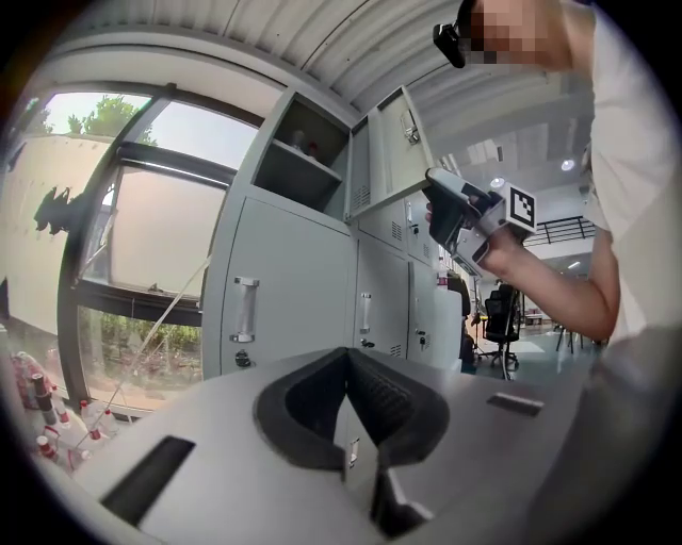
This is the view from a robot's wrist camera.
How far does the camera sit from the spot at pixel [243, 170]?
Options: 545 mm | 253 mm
253 mm
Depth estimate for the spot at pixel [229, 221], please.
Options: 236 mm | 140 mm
236 mm
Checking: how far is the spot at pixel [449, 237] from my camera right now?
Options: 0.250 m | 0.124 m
0.250 m
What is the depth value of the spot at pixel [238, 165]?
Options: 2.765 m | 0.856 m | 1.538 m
0.856 m
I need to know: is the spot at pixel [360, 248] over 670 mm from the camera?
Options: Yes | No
No
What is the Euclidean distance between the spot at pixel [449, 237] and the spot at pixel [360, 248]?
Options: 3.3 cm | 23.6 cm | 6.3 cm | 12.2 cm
23.6 cm
